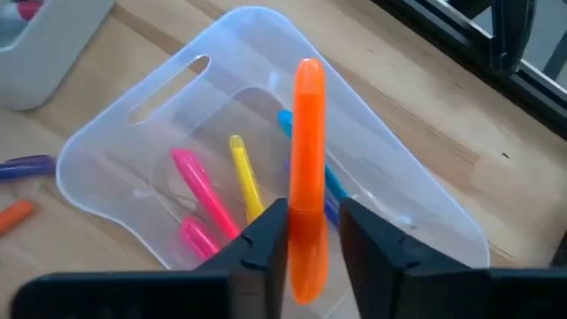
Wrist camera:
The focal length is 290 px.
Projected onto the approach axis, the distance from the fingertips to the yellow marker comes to 9.2 cm.
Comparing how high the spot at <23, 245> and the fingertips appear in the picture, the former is lower.
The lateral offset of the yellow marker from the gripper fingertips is 3.8 cm left.
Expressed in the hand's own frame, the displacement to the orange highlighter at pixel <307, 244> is 0.4 cm left, 0.4 cm down and 1.7 cm back.
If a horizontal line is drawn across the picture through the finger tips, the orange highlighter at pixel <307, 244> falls below it.
